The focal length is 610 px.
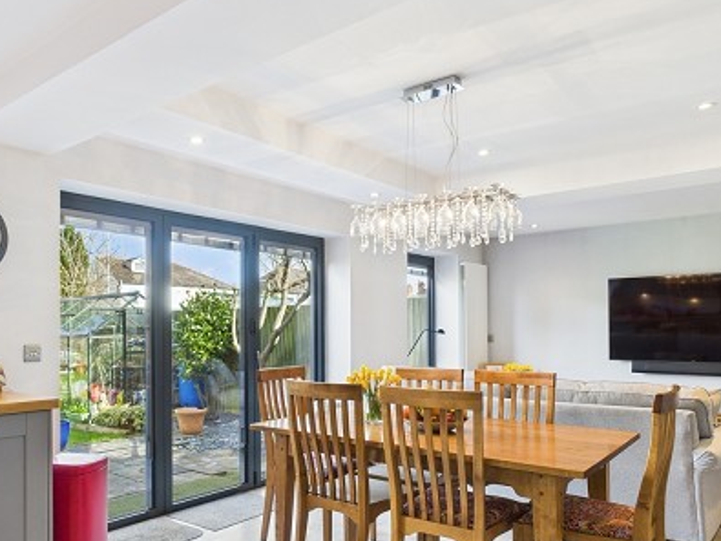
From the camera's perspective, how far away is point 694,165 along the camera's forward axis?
183 inches

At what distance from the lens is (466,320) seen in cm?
685

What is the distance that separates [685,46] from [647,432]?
192 cm

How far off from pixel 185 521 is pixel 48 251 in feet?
6.15

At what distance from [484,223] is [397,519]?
1995 millimetres

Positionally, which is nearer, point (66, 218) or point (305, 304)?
point (66, 218)

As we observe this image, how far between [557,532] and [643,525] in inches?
11.6

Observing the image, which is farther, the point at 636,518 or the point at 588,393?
the point at 588,393

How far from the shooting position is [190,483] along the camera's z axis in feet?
13.5

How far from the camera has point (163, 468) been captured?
3.78 meters

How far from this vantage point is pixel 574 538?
2.32m

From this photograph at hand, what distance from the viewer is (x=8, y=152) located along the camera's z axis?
9.94ft

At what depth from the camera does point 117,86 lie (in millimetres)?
2439

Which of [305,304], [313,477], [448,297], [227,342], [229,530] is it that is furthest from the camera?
[448,297]

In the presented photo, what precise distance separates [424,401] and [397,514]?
0.55 meters

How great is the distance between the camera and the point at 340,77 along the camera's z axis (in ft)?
11.1

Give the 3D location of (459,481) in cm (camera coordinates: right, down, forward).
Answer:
(37, 81, 228)

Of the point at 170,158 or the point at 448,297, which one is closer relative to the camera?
the point at 170,158

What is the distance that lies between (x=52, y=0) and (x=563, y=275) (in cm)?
618

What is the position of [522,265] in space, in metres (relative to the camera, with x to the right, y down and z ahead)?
(1.86, 0.00, 7.48)

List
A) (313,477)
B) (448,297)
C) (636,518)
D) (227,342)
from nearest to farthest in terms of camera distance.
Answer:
(636,518) → (313,477) → (227,342) → (448,297)

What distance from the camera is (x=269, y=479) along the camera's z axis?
3.33 meters

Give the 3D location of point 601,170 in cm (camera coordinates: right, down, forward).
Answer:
(179, -71, 498)
